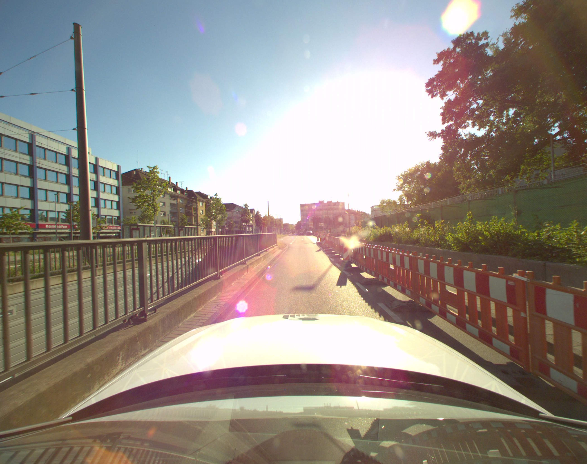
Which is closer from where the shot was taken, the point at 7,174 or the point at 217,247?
the point at 217,247

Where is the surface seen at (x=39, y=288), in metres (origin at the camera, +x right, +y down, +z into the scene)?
(-2.02, 0.44, 1.72)

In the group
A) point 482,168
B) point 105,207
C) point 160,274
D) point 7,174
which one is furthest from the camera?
point 105,207

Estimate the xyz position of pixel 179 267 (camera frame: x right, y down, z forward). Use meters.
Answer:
(-1.98, 0.61, 3.67)

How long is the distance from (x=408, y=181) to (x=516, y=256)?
66.5 meters

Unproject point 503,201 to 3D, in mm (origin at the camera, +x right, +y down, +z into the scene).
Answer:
(7965, -1121, 8496)

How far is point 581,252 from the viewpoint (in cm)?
383

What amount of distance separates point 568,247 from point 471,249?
2656 millimetres

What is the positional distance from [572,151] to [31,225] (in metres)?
58.3

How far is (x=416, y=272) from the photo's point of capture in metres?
4.29

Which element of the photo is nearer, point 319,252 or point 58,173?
point 319,252

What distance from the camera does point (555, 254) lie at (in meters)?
4.73

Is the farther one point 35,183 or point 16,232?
point 35,183

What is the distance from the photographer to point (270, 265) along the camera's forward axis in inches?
380

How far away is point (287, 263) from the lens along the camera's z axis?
35.8 ft

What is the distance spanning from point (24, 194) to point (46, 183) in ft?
20.8

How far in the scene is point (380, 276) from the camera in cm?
624

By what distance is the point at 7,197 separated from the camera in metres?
30.7

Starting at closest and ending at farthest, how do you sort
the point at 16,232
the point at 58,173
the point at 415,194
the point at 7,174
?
the point at 16,232, the point at 7,174, the point at 58,173, the point at 415,194

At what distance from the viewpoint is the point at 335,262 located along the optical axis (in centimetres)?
1060

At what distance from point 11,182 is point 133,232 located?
68.7ft

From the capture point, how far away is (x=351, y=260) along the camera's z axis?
10018 millimetres

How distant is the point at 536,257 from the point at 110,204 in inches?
2553
